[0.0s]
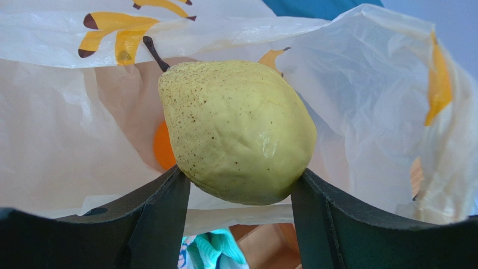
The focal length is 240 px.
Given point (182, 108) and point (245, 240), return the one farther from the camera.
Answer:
Point (245, 240).
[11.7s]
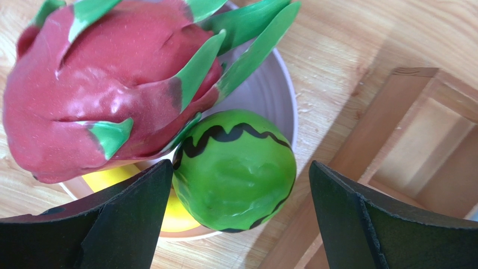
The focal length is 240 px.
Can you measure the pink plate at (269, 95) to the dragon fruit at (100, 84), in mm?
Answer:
117 millimetres.
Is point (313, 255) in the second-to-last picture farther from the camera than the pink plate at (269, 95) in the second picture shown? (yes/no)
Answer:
No.
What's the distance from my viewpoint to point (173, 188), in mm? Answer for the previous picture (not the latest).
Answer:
105 millimetres.
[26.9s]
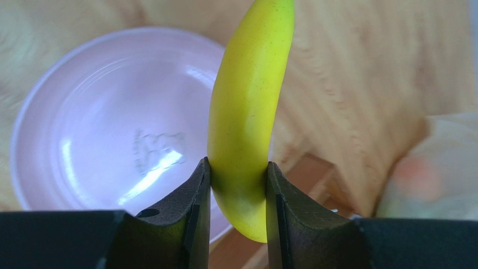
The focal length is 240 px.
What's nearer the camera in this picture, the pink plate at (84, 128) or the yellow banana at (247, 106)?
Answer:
The yellow banana.
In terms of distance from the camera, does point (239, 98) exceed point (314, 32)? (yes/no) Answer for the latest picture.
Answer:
No.
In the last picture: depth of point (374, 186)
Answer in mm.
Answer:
411 millimetres.
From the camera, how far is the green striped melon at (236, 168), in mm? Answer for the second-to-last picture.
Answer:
135 millimetres.
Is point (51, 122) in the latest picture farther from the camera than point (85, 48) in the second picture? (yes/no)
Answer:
Yes.
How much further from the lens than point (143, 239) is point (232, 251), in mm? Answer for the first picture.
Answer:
177 millimetres.
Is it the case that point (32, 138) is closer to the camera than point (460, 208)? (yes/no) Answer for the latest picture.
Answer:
Yes.
